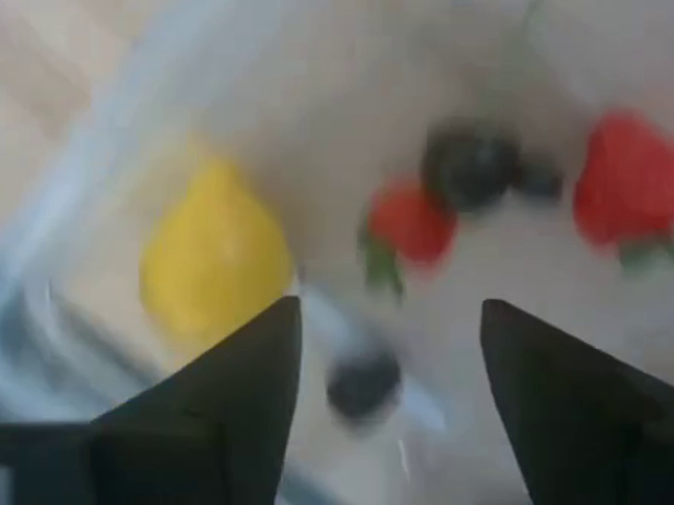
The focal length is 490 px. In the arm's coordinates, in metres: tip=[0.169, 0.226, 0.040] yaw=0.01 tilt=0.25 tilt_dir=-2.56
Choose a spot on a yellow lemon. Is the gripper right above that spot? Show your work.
Yellow lemon: at (215, 257)
Spot straight below the gripper: (420, 230)
Gap right in the image ~ -0.054 m
Gap up in the image ~ -0.002 m
Image right, in the arm's axes = (cos(yaw), sin(yaw)) = (cos(0.01), sin(0.01)) = (1.000, 0.010)
Image up, in the arm's axes = (-sin(yaw), cos(yaw)) = (-0.010, 1.000)
Move = gap right * image right + gap up * image up = -0.054 * (1.000, 0.010) + (-0.002) * (-0.010, 1.000) = (-0.054, -0.003) m
New position = tip + move = (0.169, 0.226) + (-0.054, -0.003) = (0.115, 0.223) m
Length of the move = sqrt((-0.054)**2 + (-0.003)**2) = 0.054 m
Lined up (within 0.02 m)? 0.054 >= 0.02, so no
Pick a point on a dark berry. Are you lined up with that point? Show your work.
Dark berry: at (473, 163)
Spot straight below the gripper: (420, 230)
Gap right in the image ~ 0.013 m
Gap up in the image ~ 0.021 m
Image right, in the arm's axes = (cos(yaw), sin(yaw)) = (cos(0.01), sin(0.01)) = (1.000, 0.010)
Image up, in the arm's axes = (-sin(yaw), cos(yaw)) = (-0.010, 1.000)
Move = gap right * image right + gap up * image up = 0.013 * (1.000, 0.010) + 0.021 * (-0.010, 1.000) = (0.013, 0.021) m
New position = tip + move = (0.169, 0.226) + (0.013, 0.021) = (0.182, 0.247) m
Length of the move = sqrt(0.013**2 + 0.021**2) = 0.025 m
Lined up (within 0.02 m)? 0.025 >= 0.02, so no
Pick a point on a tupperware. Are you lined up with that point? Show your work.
Tupperware: at (39, 235)
Spot straight below the gripper: (420, 230)
Gap right in the image ~ -0.141 m
Gap up in the image ~ -0.020 m
Image right, in the arm's axes = (cos(yaw), sin(yaw)) = (cos(0.01), sin(0.01)) = (1.000, 0.010)
Image up, in the arm's axes = (-sin(yaw), cos(yaw)) = (-0.010, 1.000)
Move = gap right * image right + gap up * image up = -0.141 * (1.000, 0.010) + (-0.020) * (-0.010, 1.000) = (-0.141, -0.021) m
New position = tip + move = (0.169, 0.226) + (-0.141, -0.021) = (0.028, 0.205) m
Length of the move = sqrt((-0.141)**2 + (-0.021)**2) = 0.143 m
Lined up (within 0.02 m)? 0.143 >= 0.02, so no
